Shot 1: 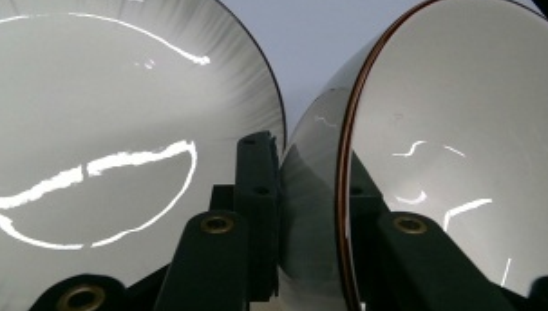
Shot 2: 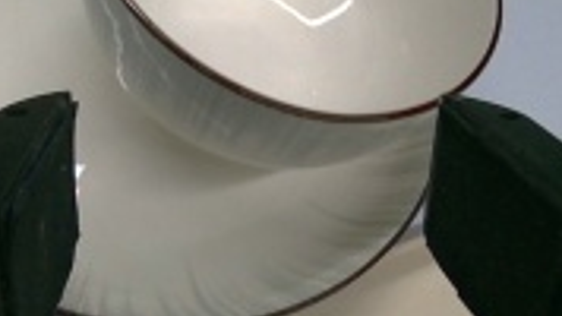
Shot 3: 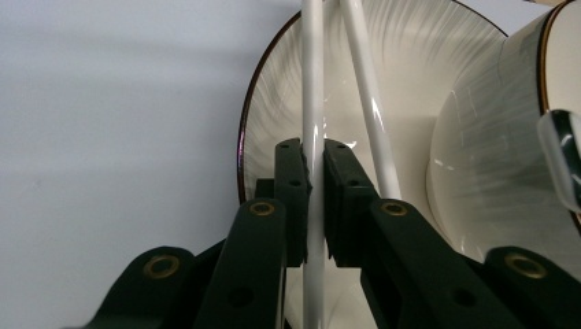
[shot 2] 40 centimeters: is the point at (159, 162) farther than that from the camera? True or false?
False.
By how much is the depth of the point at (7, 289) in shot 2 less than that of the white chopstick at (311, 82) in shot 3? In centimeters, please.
2.9 centimeters.
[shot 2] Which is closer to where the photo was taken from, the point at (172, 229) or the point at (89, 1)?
The point at (89, 1).
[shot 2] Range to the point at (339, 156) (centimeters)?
Approximately 17.5 centimeters.
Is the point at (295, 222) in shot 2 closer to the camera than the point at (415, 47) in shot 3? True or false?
False.
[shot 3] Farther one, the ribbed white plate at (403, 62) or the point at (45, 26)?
The ribbed white plate at (403, 62).
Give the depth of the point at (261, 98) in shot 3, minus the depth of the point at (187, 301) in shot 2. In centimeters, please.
-7.5 centimeters.
